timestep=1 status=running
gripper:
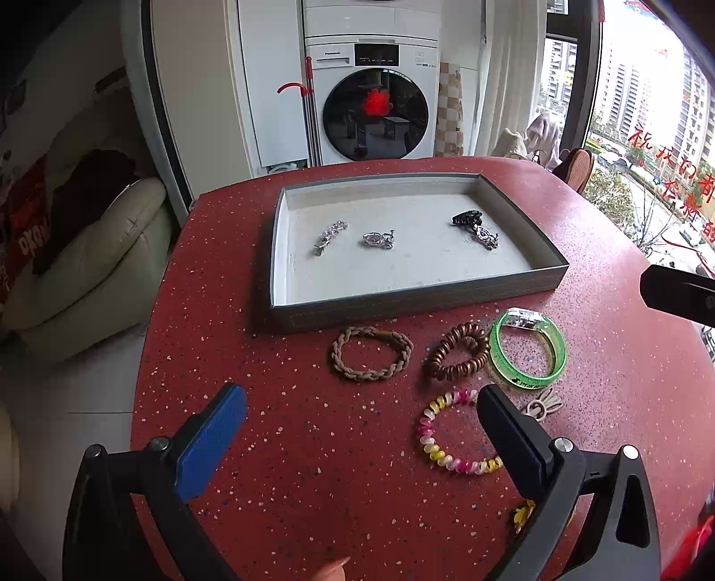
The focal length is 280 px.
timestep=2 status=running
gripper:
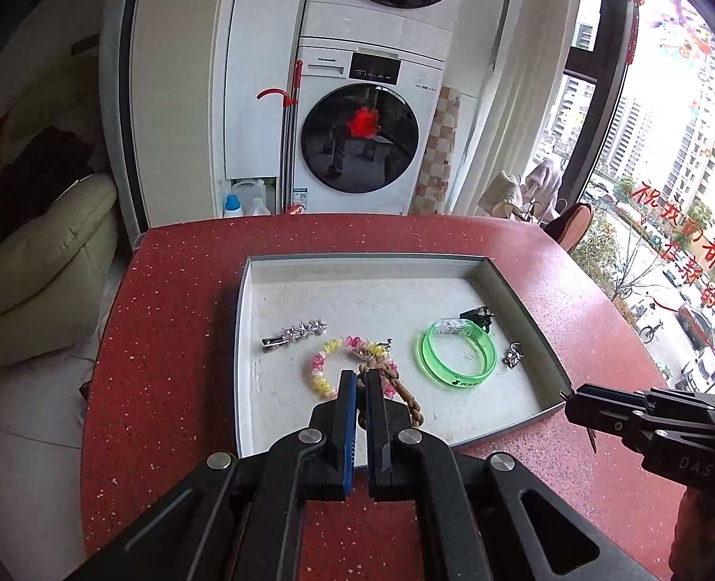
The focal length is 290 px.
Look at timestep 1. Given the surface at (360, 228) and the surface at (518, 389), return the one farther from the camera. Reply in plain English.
The surface at (360, 228) is the more distant one.

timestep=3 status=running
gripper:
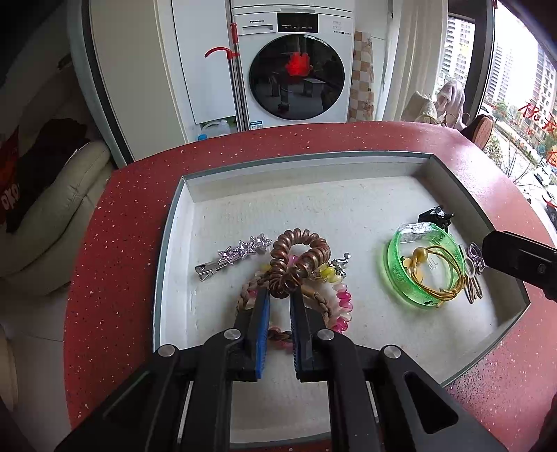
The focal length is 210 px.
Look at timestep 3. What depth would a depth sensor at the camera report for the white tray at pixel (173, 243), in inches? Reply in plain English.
Approximately 6.0 inches.

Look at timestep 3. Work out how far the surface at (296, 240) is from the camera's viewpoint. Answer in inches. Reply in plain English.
Somewhere near 5.9 inches.

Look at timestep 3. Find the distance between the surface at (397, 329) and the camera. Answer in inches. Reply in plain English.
Somewhere near 4.9 inches.

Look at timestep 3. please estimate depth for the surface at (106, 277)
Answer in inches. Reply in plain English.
That's 6.4 inches.

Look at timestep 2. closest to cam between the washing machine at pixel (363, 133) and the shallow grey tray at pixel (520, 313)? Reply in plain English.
The shallow grey tray, it seems.

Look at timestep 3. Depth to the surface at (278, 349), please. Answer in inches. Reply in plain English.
4.9 inches, roughly.

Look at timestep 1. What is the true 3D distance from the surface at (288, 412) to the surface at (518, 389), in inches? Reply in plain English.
About 7.0 inches.

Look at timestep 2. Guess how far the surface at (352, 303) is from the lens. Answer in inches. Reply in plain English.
Roughly 12.0 inches.

